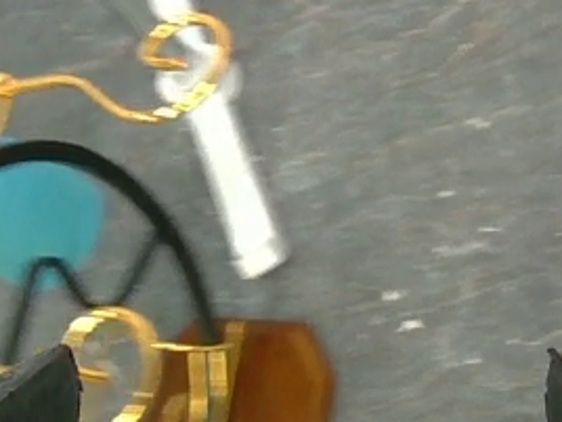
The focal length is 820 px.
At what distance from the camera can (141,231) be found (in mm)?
632

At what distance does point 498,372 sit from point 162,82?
1.129ft

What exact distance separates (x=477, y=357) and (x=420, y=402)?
0.139 feet

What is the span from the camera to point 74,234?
1.687 feet

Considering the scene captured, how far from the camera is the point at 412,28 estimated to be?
0.596m

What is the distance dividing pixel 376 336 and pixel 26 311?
0.225 metres

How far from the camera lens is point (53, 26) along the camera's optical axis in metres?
0.788

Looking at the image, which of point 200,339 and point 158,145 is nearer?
point 200,339

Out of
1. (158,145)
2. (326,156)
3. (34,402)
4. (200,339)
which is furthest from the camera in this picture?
(158,145)

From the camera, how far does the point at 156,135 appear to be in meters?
0.668

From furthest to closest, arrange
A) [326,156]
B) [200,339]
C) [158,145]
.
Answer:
1. [158,145]
2. [326,156]
3. [200,339]

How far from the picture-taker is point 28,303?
372 mm

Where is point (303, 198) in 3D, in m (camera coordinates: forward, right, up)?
(0.578, 0.016, 0.008)

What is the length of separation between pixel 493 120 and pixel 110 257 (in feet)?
0.997

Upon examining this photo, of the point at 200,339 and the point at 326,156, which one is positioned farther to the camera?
the point at 326,156

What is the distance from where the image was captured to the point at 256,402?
50.8 cm

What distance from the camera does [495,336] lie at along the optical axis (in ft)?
1.550

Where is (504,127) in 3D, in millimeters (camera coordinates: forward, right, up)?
(528, 144, 53)

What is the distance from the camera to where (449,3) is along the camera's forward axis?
23.21 inches

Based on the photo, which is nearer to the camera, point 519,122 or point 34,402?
point 34,402

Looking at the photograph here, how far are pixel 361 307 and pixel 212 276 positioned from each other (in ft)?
0.393

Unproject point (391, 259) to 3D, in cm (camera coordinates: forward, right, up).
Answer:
(52.5, 7.1, -3.2)

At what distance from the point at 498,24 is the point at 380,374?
25.2 centimetres
